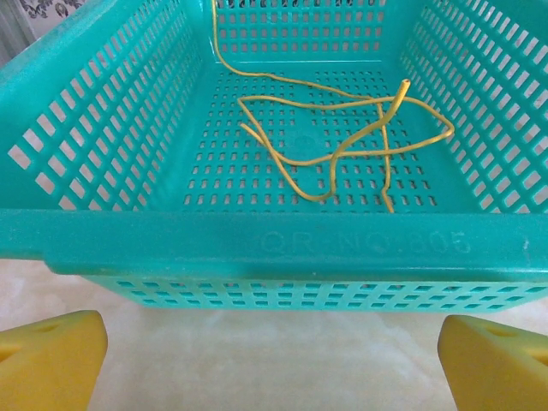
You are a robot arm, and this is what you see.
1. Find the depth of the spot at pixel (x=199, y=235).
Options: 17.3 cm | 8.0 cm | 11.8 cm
8.0 cm
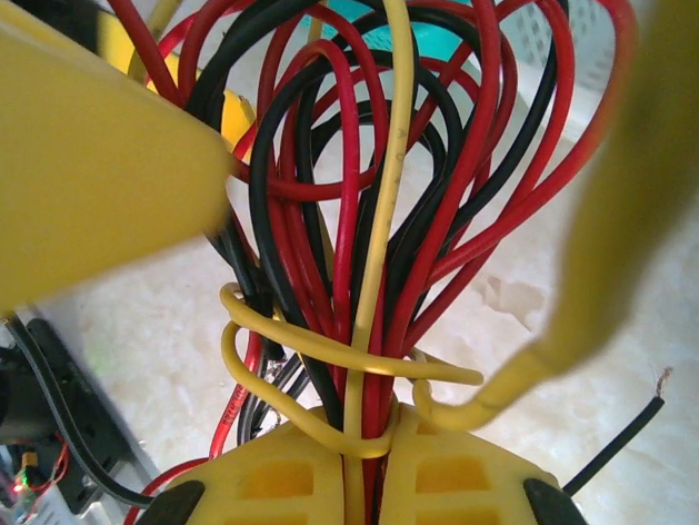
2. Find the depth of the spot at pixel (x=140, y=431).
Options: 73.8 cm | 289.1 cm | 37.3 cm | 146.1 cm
37.3 cm
